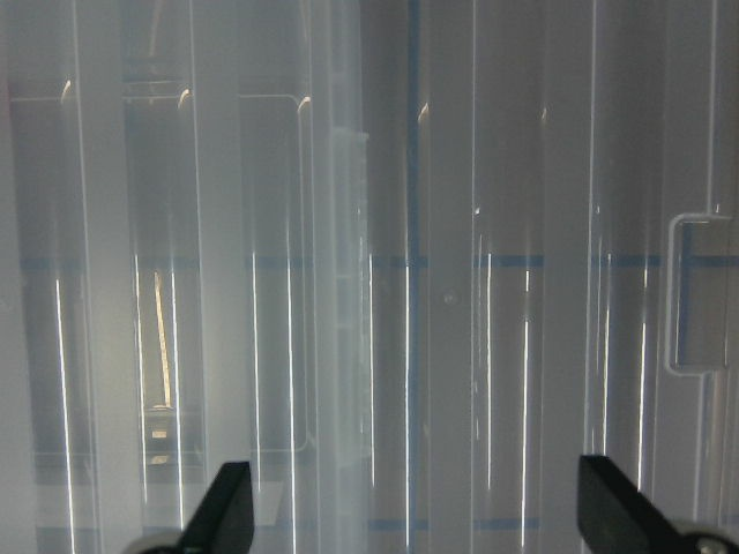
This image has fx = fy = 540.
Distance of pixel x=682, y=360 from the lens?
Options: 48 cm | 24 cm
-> 48 cm
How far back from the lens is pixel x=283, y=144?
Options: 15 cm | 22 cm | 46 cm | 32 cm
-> 46 cm
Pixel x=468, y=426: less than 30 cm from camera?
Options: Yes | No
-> No
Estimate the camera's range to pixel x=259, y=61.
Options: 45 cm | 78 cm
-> 45 cm
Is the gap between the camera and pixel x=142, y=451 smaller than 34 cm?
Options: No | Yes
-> No
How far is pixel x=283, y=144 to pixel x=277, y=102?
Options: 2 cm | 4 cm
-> 4 cm
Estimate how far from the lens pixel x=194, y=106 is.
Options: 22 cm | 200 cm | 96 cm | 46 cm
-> 46 cm
